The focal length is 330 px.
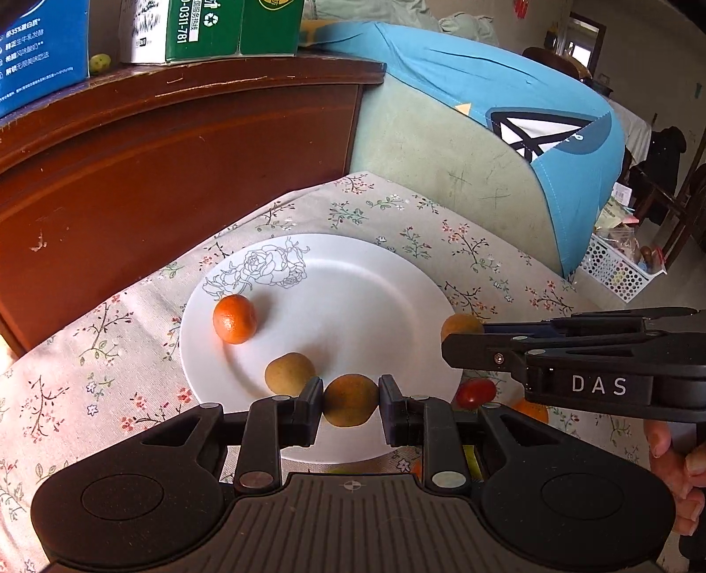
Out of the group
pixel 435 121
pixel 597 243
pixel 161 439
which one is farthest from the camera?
pixel 597 243

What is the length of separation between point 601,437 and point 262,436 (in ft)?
0.892

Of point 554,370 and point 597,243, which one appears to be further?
point 597,243

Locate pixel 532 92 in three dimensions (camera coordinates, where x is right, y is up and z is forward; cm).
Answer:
(18.4, 21.9, 25.0)

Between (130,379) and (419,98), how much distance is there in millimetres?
403

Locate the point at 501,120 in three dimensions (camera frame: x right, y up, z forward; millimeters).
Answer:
(158, 196, 286)

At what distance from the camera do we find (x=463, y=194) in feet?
1.196

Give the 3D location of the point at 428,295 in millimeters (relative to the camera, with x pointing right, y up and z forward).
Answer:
(61, 7, 268)

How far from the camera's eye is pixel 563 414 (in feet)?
0.702

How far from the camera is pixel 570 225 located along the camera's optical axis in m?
0.294

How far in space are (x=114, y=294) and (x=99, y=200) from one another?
0.088 metres

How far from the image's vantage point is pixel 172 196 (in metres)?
0.242

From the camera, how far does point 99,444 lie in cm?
14.6

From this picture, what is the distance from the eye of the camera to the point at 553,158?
0.891 feet

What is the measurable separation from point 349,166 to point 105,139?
1.082 feet

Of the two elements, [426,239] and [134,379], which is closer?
[134,379]

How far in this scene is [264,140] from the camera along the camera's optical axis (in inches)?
11.38

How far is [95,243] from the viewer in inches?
7.84

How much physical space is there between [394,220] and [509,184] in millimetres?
139

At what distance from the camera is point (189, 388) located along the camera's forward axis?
190mm

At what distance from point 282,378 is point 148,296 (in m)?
0.144

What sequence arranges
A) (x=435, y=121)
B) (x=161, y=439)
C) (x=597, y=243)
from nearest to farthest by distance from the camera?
1. (x=161, y=439)
2. (x=435, y=121)
3. (x=597, y=243)
